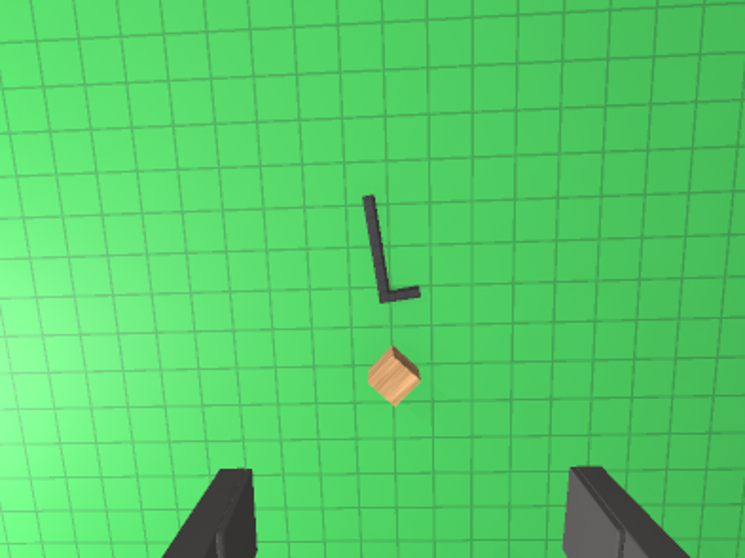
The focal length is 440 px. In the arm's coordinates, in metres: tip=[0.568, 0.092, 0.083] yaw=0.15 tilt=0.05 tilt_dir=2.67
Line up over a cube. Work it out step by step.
Cube: at (393, 376)
Where the gripper would land: (399, 375)
Offset right in the image ≈ -0.003 m
Offset up in the image ≈ -0.001 m
Image right, in the arm's axes = (cos(yaw), sin(yaw)) = (cos(0.15), sin(0.15)) = (0.989, 0.149)
Image up, in the arm's axes = (-sin(yaw), cos(yaw)) = (-0.149, 0.989)
Move = offset right × image right + offset up × image up = -0.003 × (0.989, 0.149) + (-0.001) × (-0.149, 0.989) = (-0.003, -0.001) m
Target = tip + move = (0.568, 0.092) + (-0.003, -0.001) = (0.565, 0.091) m
Distance to move = √((-0.003)² + (-0.001)²) = 0.003 m
Lined up to begin with (within 0.02 m)? 0.003 < 0.02, so yes
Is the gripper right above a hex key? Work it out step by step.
Hex key: at (380, 259)
Where the gripper would land: (399, 375)
Offset right in the image ≈ -0.010 m
Offset up in the image ≈ 0.053 m
Image right, in the arm's axes = (cos(yaw), sin(yaw)) = (cos(0.15), sin(0.15)) = (0.989, 0.149)
Image up, in the arm's axes = (-sin(yaw), cos(yaw)) = (-0.149, 0.989)
Move = offset right × image right + offset up × image up = -0.010 × (0.989, 0.149) + 0.053 × (-0.149, 0.989) = (-0.018, 0.051) m
Target = tip + move = (0.568, 0.092) + (-0.018, 0.051) = (0.550, 0.143) m
Distance to move = √((-0.018)² + 0.051²) = 0.054 m
Lined up (within 0.02 m)? 0.054 ≥ 0.02, so no
